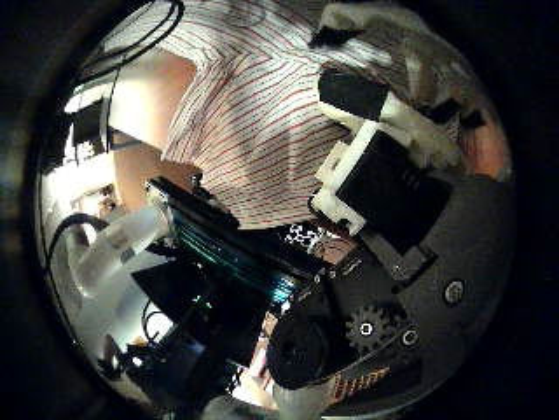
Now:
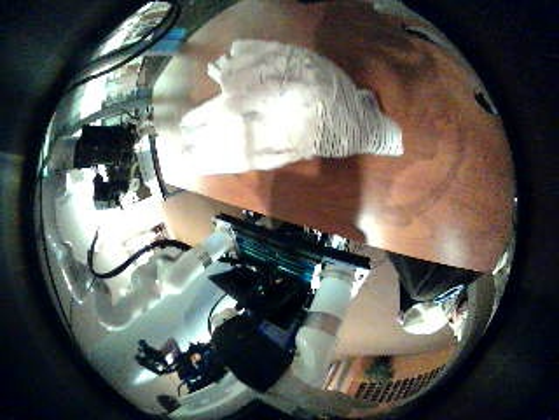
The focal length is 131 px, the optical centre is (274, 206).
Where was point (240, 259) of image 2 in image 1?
[177, 251]
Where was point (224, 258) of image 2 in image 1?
[156, 246]
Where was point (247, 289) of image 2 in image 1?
[185, 297]
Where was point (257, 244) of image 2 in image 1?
[202, 234]
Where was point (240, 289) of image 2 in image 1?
[174, 297]
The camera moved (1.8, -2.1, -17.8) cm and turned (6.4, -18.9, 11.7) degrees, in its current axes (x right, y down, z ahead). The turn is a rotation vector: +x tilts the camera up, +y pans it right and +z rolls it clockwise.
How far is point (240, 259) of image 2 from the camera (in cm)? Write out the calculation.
Match in image 1: (177, 251)
Lens distortion: too large to triangulate
Depth ≈ 56.6 cm
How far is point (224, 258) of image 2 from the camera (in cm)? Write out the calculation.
Match in image 1: (156, 246)
Lens distortion: too large to triangulate
Depth ≈ 54.3 cm
